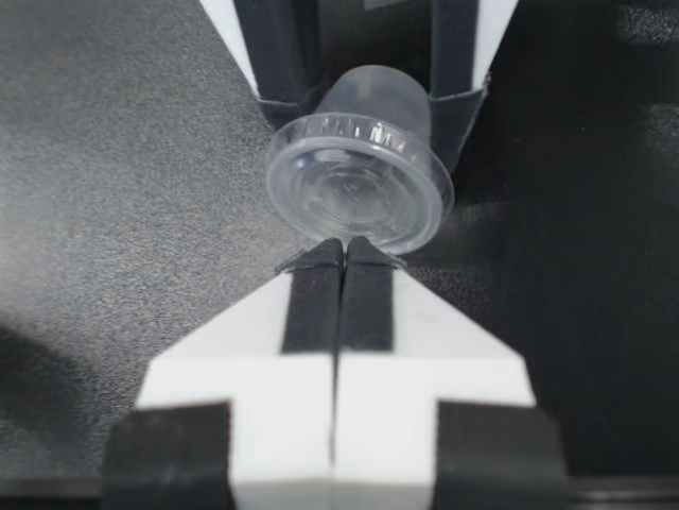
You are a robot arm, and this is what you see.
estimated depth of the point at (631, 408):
15 cm.
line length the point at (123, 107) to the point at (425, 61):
10 cm.
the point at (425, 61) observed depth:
19 cm.
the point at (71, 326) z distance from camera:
21 cm.
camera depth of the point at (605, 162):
17 cm.
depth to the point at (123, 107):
23 cm.
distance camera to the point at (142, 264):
21 cm.
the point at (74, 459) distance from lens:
20 cm.
